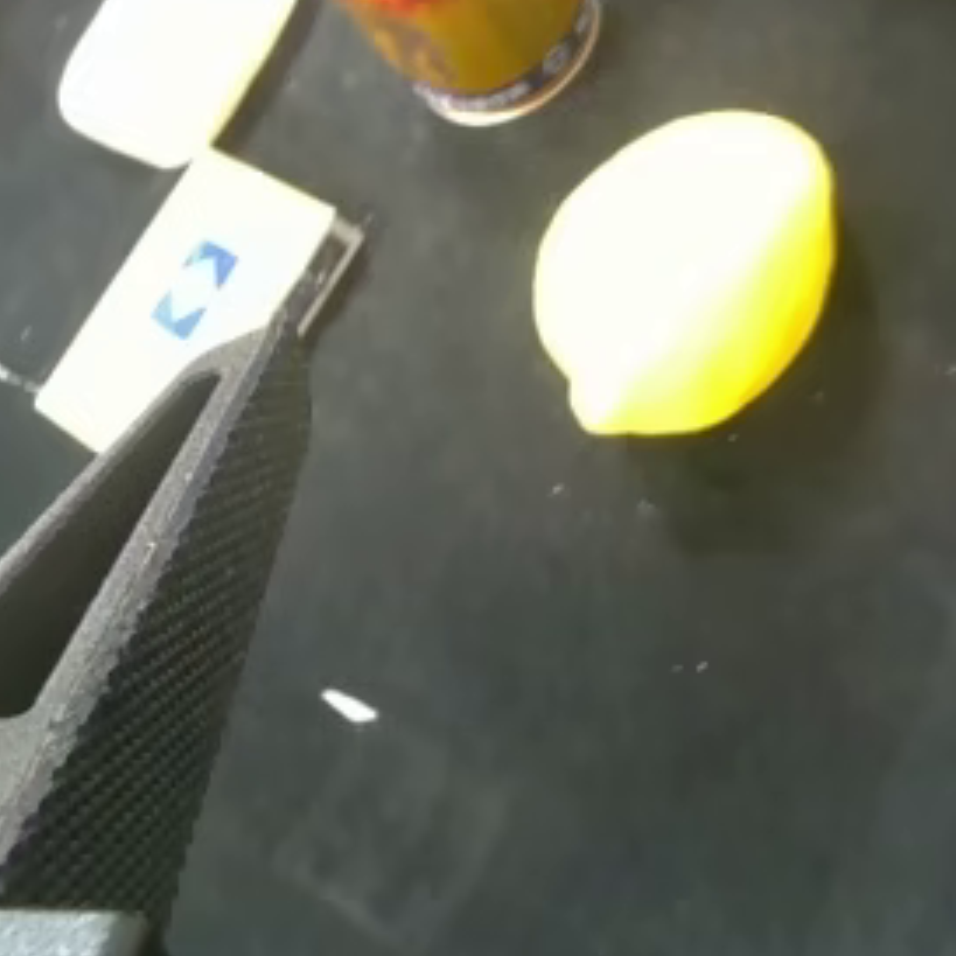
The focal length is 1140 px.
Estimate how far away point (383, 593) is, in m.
0.315
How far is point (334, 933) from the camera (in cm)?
29.0
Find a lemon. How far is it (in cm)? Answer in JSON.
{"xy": [684, 271], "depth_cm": 26.3}
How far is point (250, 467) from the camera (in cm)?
10.8
